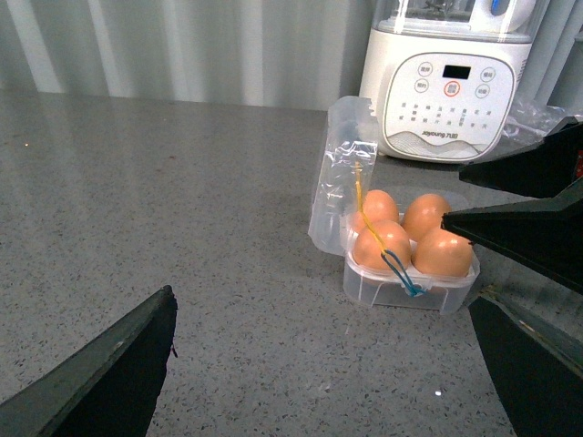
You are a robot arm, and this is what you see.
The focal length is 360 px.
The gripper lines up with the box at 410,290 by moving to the right.
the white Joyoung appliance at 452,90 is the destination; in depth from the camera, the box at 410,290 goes farther
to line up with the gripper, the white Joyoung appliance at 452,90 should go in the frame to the left.
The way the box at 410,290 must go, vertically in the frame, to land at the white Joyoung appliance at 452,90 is up.
